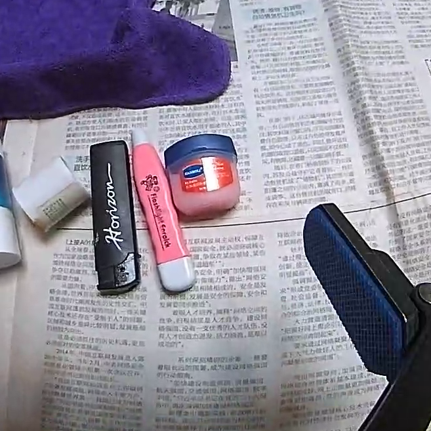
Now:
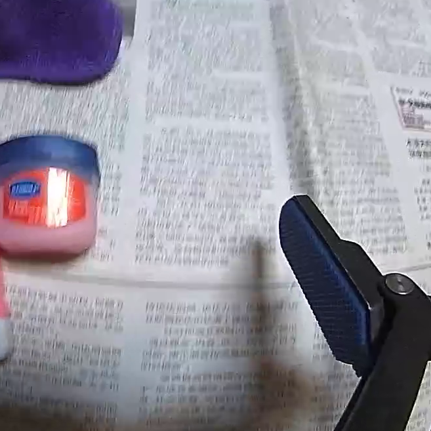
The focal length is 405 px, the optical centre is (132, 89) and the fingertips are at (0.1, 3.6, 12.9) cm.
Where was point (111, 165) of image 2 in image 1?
[241, 149]
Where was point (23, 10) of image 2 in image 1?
[162, 57]
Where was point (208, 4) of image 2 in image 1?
[284, 24]
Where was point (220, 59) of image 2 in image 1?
[299, 64]
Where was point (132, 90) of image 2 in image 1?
[245, 97]
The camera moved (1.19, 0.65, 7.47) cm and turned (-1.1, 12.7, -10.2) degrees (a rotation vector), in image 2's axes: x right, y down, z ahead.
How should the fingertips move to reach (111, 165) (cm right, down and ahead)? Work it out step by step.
Match in image 1: (241, 149)
Lens distortion: too large to triangulate
Depth ≈ 14.0 cm
Right of the camera = (x − centre x) × depth / focal length = (111 − 132) × 14.0 / 405 = -0.7 cm
Down from the camera = (y − centre y) × depth / focal length = (165 − 89) × 14.0 / 405 = 2.6 cm
From the fingertips = (right, down, depth) − fingertips = (-0.7, 2.6, 14.0) − (0.1, 3.6, 12.9) = (-0.8, -1.0, 1.1) cm
Between the fingers? maybe
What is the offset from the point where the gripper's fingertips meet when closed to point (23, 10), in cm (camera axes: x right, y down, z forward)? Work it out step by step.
Match in image 1: (162, 57)
Lens distortion: too large to triangulate
Depth ≈ 14.8 cm
Right of the camera ≈ -4.2 cm
Down from the camera ≈ -3.0 cm
From the fingertips = (right, down, depth) − fingertips = (-4.2, -3.0, 14.8) − (0.1, 3.6, 12.9) = (-4.3, -6.6, 1.9) cm
Between the fingers? no
